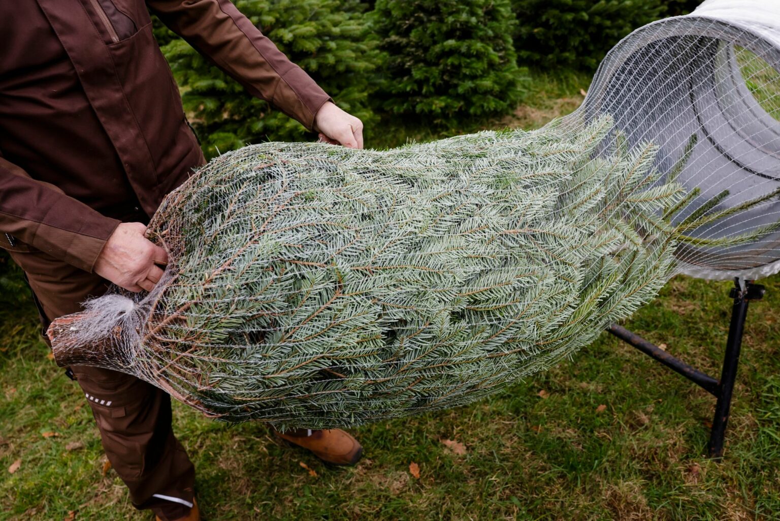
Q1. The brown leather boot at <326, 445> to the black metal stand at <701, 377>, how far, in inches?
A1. Best guess: 40.7 in.

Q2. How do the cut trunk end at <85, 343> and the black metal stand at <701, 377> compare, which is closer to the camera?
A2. The cut trunk end is closest.

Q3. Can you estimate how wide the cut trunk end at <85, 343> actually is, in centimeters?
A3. It measures about 8.8 cm.

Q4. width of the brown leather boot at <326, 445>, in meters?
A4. Around 0.092 m, I'd say.

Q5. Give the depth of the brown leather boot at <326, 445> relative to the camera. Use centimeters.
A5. Looks like 179.0 cm.

